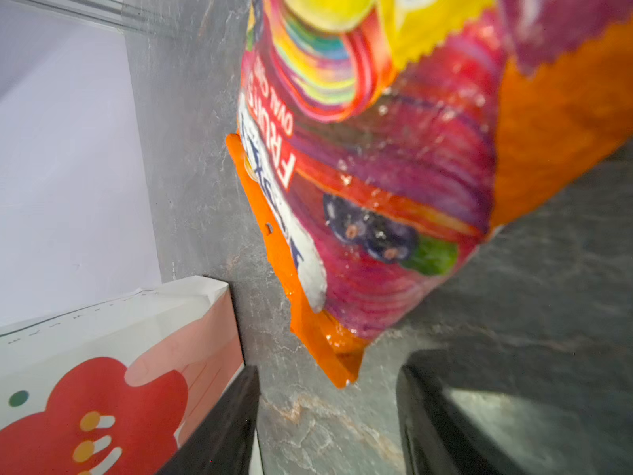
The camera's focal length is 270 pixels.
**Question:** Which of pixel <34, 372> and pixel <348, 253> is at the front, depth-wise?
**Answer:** Pixel <348, 253>.

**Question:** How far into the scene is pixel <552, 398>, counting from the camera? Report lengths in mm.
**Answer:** Roughly 63 millimeters.

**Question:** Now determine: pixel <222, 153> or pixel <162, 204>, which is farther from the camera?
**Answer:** Pixel <162, 204>.

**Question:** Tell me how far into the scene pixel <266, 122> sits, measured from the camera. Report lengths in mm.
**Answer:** Roughly 79 millimeters.

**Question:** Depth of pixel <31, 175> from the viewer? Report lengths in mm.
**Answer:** Roughly 481 millimeters.

